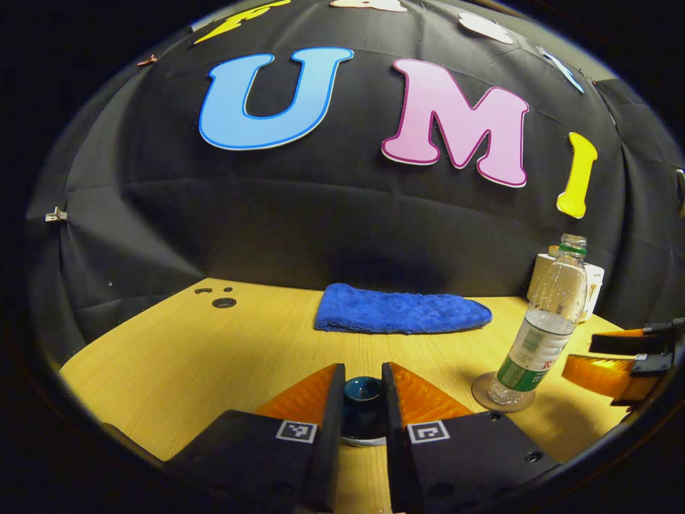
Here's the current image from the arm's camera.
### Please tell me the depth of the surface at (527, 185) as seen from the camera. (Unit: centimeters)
36.1 cm.

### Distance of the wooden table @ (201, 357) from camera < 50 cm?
Yes.

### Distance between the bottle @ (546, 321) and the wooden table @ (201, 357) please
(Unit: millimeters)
404 mm.

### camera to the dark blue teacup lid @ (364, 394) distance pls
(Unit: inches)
4.3 in.

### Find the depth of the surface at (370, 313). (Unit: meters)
0.411 m.

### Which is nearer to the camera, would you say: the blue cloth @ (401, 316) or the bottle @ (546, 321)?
The bottle.

